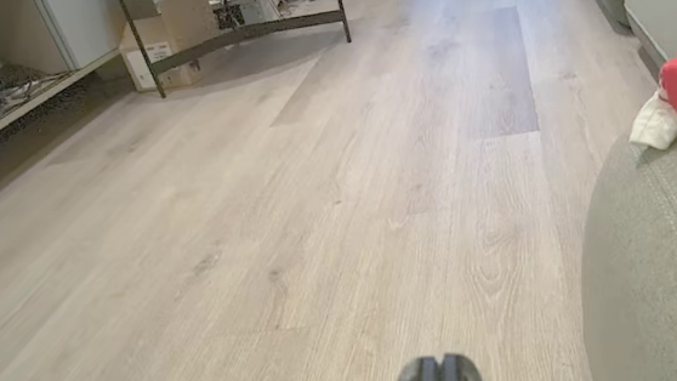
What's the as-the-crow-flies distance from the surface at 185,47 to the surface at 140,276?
4.6 feet
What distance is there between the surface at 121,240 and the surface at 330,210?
1.6 feet
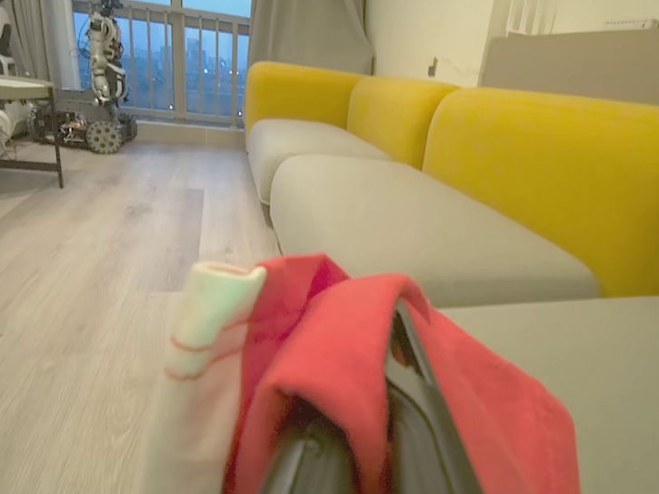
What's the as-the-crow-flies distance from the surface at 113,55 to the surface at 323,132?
5.7 feet
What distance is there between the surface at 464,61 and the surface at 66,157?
7.7 feet
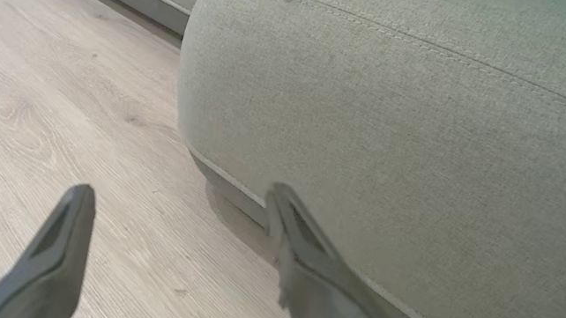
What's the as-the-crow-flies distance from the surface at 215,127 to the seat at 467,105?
0.8 feet
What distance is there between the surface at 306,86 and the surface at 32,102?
1.9 feet
